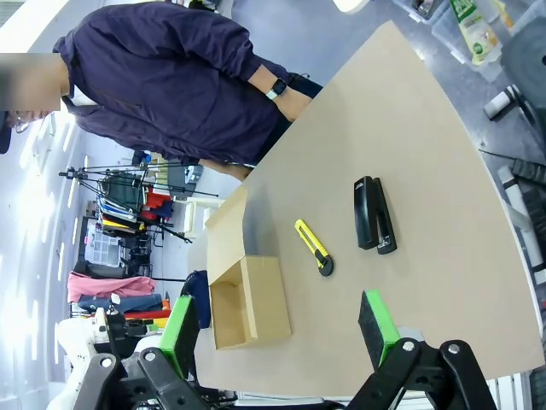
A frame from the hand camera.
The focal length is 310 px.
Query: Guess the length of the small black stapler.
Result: roughly 11.7 centimeters
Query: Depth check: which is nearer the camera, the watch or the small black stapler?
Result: the small black stapler
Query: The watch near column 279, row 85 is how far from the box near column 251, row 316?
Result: roughly 55.8 centimeters
